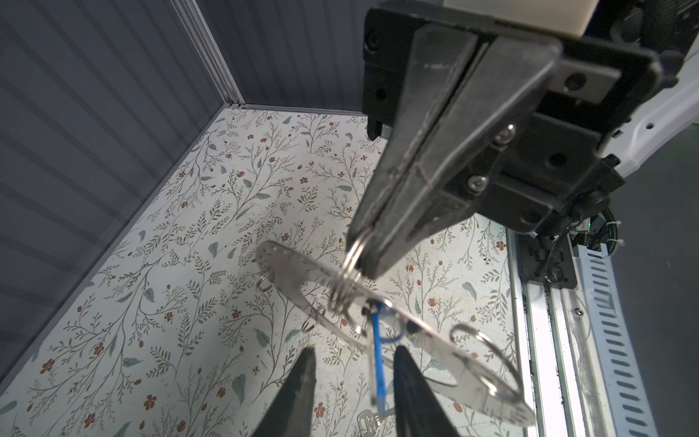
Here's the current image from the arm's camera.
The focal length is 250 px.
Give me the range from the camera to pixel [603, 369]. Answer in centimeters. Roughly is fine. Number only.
30
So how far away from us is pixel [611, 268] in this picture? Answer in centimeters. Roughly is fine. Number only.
36
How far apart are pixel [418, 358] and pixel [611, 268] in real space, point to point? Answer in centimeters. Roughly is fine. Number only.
31
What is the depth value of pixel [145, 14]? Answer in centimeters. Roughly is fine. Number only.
52
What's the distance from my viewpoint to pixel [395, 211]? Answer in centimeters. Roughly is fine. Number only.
7
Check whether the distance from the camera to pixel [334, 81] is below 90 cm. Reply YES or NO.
YES
